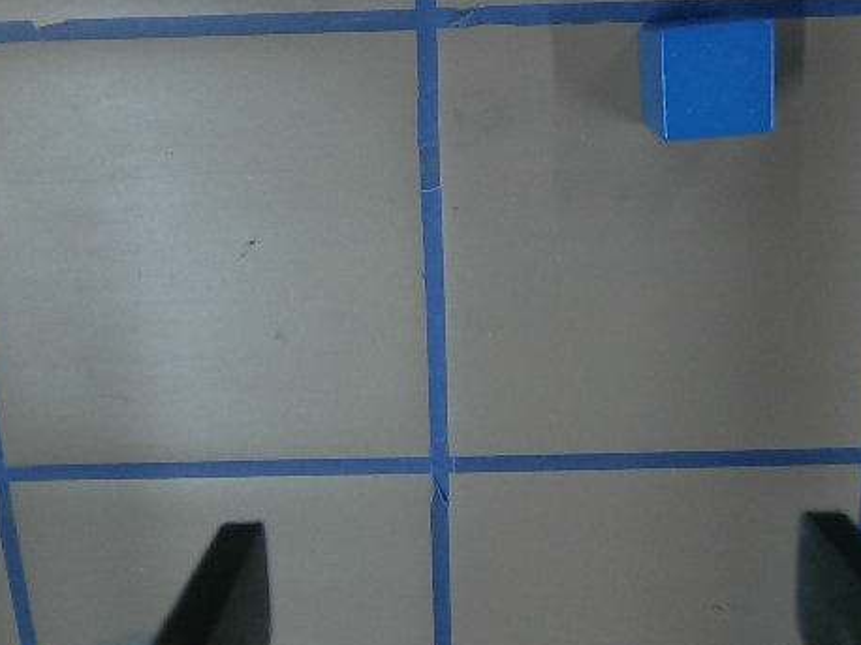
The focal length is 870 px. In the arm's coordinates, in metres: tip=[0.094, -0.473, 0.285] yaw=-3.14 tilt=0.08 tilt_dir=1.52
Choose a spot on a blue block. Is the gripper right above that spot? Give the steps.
Blue block: pixel (707, 76)
Where the gripper would land: (492, 231)
Offset right in the image ~ 0.093 m
Offset up in the image ~ 0.078 m
Image right, in the arm's axes = (cos(yaw), sin(yaw)) = (cos(-3.14), sin(-3.14)) = (-1.000, -0.002)
Image up, in the arm's axes = (-sin(yaw), cos(yaw)) = (0.002, -1.000)
Move = offset right * image right + offset up * image up = 0.093 * (-1.000, -0.002) + 0.078 * (0.002, -1.000) = (-0.093, -0.078) m
Goal = tip + move = (0.094, -0.473) + (-0.093, -0.078) = (0.001, -0.551) m
Distance to move = sqrt((-0.093)**2 + (-0.078)**2) = 0.121 m
Lined up (within 0.02 m)? 0.121 >= 0.02, so no
